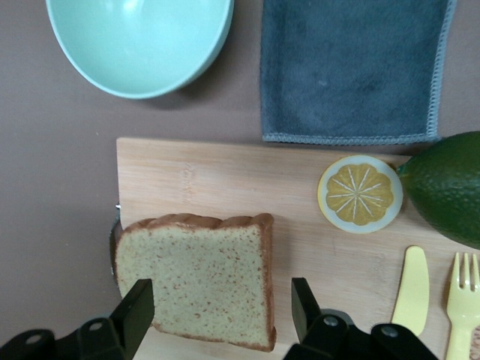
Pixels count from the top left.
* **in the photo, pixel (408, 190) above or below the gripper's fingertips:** above
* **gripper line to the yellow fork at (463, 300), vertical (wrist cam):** down 29 mm
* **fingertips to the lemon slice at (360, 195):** 118 mm
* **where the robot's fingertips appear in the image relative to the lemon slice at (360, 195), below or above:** below
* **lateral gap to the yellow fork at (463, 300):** right 168 mm
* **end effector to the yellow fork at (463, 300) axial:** 35 mm
